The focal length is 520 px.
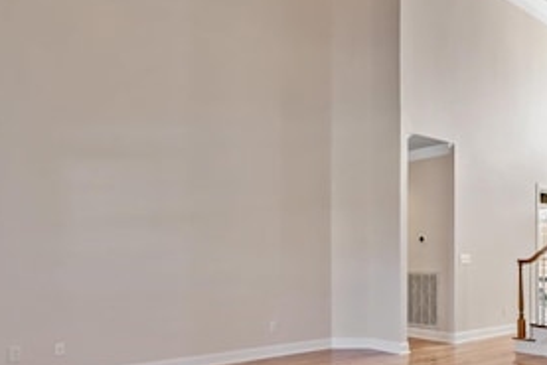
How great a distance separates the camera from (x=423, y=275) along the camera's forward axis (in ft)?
21.9

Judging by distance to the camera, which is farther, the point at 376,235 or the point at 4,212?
the point at 376,235

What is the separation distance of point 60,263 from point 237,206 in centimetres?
170

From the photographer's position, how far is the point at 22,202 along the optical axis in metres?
4.80

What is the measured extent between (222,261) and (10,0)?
2.76m

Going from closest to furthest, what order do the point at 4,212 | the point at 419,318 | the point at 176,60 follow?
the point at 4,212
the point at 176,60
the point at 419,318

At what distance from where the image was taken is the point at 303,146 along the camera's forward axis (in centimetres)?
623

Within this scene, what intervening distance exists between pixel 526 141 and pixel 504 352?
344 centimetres

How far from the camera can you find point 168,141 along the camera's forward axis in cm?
543

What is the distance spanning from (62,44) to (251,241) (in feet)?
7.92

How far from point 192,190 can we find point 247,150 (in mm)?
761

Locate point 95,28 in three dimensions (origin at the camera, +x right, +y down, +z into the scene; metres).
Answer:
(-1.44, -1.31, 5.24)

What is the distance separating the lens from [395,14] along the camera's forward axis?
613 centimetres

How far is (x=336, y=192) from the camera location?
250 inches

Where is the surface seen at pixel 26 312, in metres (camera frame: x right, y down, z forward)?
(-1.89, 1.09, 4.71)

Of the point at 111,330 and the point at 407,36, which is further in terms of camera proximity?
the point at 407,36

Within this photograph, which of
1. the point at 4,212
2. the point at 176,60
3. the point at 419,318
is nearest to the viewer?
the point at 4,212

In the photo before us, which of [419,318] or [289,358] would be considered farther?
[419,318]

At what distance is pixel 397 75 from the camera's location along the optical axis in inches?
237

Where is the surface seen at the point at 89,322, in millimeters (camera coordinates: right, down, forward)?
(-1506, 1243, 4910)

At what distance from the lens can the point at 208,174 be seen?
5618mm

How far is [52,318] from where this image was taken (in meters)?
4.78

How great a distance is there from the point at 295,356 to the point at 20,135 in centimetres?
328
